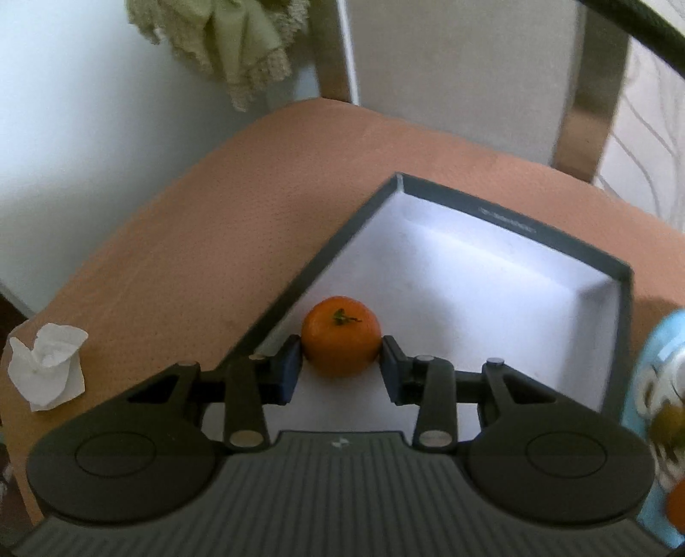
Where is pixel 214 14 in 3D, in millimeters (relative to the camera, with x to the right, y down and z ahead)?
(-157, -313, 277)

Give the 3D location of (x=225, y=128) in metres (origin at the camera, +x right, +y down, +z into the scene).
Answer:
(-0.219, -0.265, 0.532)

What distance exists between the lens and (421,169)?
28.0cm

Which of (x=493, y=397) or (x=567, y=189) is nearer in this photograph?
(x=493, y=397)

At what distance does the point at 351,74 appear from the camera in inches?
15.29

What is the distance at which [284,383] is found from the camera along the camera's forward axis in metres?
0.101

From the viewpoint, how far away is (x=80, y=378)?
0.180 meters

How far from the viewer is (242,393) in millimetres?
79

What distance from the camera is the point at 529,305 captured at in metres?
0.173

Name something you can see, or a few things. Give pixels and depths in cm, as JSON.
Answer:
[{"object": "box", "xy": [513, 216], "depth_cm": 17.3}]

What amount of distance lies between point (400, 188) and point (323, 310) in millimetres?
118

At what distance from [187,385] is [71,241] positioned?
19.66 inches

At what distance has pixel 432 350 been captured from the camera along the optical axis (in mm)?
171

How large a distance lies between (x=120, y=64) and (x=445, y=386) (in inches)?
21.23

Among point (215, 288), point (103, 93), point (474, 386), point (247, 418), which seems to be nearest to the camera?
point (247, 418)

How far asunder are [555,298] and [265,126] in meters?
0.386

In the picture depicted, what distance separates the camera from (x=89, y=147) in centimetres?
34.3

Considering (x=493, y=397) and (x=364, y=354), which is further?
(x=364, y=354)
